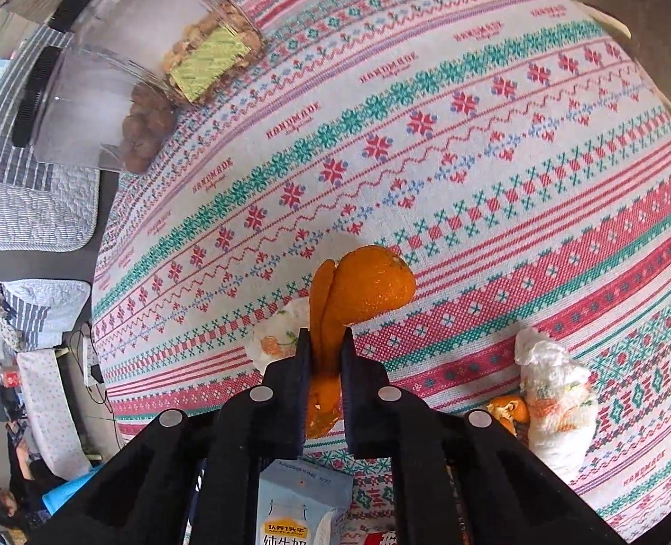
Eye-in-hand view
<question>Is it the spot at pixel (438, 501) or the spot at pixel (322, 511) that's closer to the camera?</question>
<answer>The spot at pixel (438, 501) is closer.</answer>
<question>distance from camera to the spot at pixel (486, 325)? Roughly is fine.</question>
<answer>Roughly 12 centimetres from the viewpoint.</answer>
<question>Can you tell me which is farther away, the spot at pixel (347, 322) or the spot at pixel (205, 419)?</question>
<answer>The spot at pixel (347, 322), by depth.</answer>
